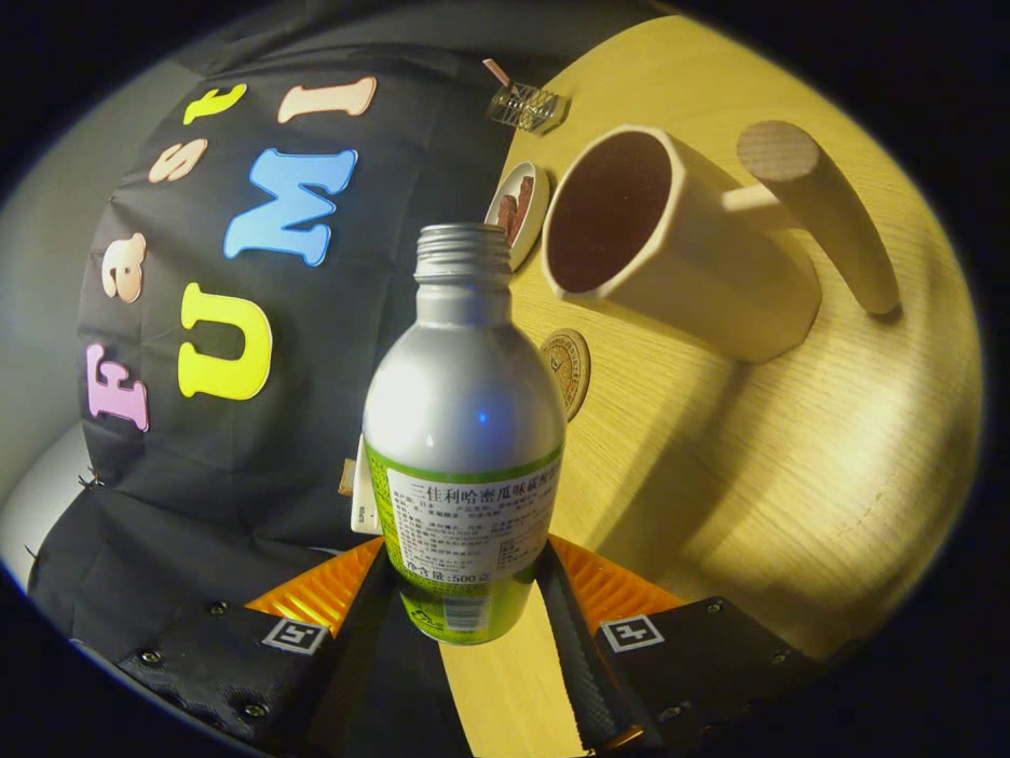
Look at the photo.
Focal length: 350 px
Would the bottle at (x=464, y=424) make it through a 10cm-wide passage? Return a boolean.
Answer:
true
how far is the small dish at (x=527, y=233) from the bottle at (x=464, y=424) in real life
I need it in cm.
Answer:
40.8
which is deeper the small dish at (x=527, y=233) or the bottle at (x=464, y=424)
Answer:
small dish
